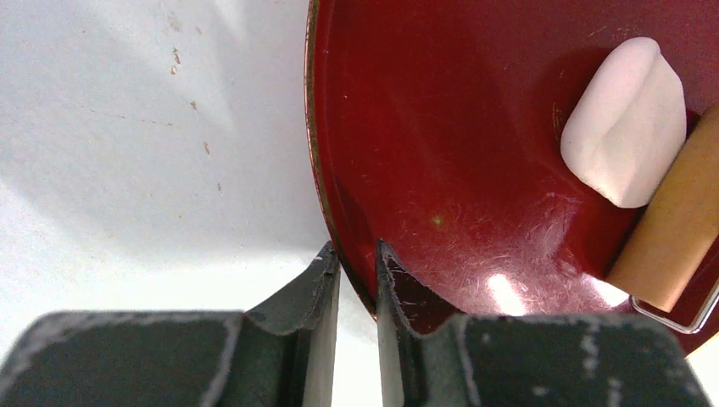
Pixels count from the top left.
Q: aim check on the red plate near (448, 80), tolerance 3 cm
A) Yes
B) No
A: B) No
Q: How far should I advance the hand so its fingertips are level with the red plate near (448, 80)?
A) 5 cm
B) 3 cm
C) 11 cm
D) 7 cm
A: A) 5 cm
Q: Hey, is the dough near (625, 129) within 8 cm of your fingertips right now?
A) No
B) Yes
A: A) No
Q: does the tool need to go right to center on the rolling pin near (675, 233)
A) No
B) Yes
A: B) Yes
